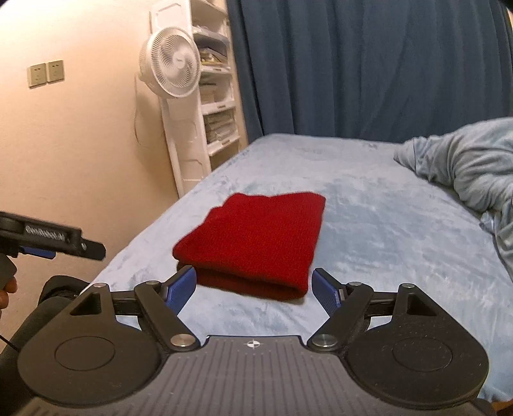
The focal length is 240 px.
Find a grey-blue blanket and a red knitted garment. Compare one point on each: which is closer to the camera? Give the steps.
Grey-blue blanket: at (455, 162), depth ≈ 62.0 cm
Red knitted garment: at (253, 246), depth ≈ 43.7 cm
Comparison: 43.7 < 62.0
Closer to the camera: red knitted garment
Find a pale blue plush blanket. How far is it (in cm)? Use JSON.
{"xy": [392, 228], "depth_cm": 55.3}
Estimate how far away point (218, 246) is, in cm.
44.6
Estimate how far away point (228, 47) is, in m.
1.300
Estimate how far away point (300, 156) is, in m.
1.162
